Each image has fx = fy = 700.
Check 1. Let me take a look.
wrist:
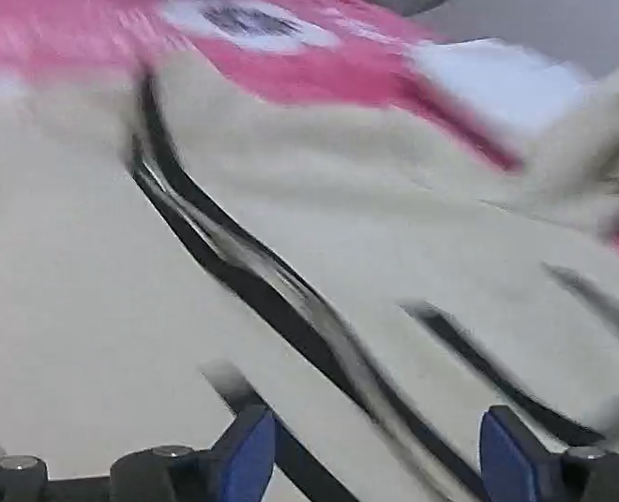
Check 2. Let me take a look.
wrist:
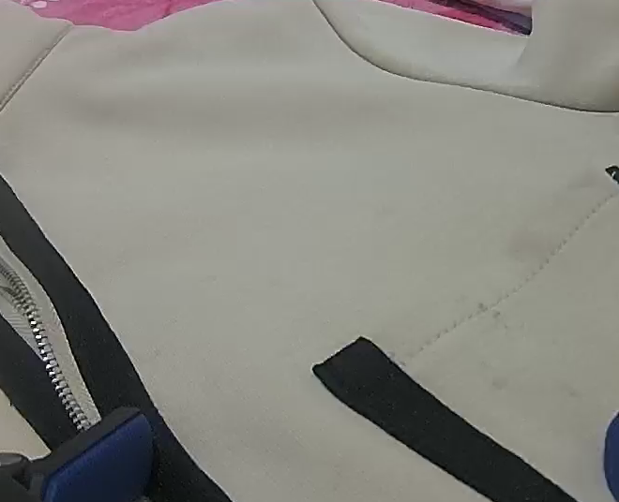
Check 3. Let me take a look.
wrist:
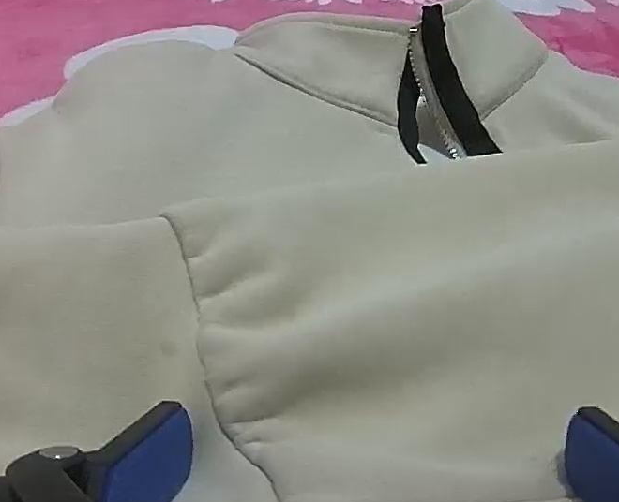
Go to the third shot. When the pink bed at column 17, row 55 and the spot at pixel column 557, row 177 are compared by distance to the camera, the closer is the spot at pixel column 557, row 177.
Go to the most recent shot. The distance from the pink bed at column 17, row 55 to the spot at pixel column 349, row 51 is 19.3cm.
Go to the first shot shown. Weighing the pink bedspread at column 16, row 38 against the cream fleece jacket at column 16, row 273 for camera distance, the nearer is the cream fleece jacket.
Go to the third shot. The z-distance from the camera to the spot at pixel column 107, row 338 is 16.0cm.
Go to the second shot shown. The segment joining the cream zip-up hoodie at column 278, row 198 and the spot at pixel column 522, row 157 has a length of 8.0cm.
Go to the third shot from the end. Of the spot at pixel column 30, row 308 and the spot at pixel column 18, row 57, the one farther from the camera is the spot at pixel column 18, row 57.
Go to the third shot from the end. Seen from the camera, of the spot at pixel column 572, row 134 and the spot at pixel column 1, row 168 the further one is the spot at pixel column 572, row 134.
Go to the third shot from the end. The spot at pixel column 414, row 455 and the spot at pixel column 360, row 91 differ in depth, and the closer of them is the spot at pixel column 414, row 455.
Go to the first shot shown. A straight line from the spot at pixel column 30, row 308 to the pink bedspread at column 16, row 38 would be 39.6cm long.
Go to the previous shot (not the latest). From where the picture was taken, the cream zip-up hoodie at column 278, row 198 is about 22.0cm away.
